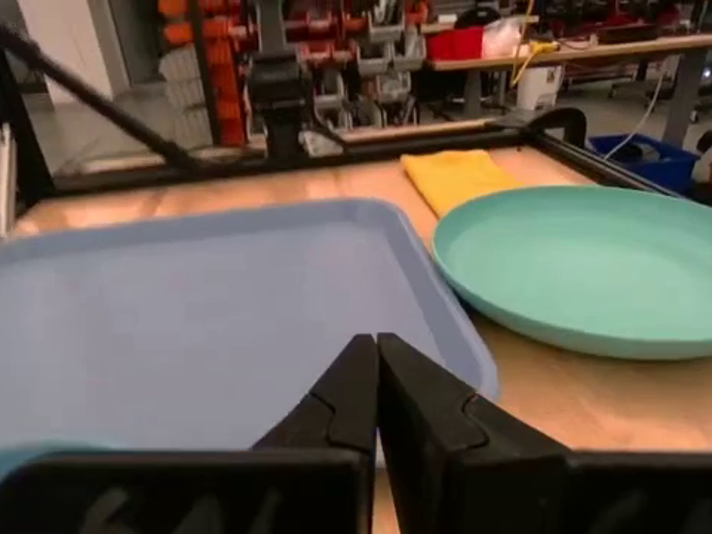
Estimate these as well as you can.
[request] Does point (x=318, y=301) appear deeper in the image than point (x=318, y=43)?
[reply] no
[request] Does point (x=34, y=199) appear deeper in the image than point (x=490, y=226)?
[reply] yes
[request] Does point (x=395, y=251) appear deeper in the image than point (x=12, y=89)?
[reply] no
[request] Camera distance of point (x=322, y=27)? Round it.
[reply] 208 cm.
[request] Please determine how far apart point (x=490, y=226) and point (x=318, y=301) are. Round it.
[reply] Around 18 cm.
